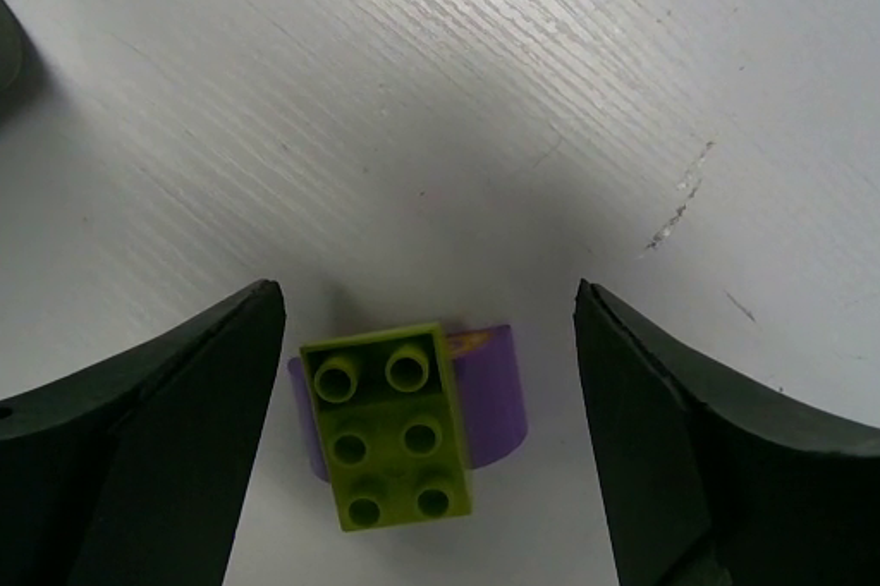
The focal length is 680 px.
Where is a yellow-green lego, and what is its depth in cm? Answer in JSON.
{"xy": [384, 401], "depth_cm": 14.8}
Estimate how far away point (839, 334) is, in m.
0.186
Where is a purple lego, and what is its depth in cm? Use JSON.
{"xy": [483, 354], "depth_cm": 17.3}
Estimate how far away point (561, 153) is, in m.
0.178
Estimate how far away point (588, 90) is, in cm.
17.5
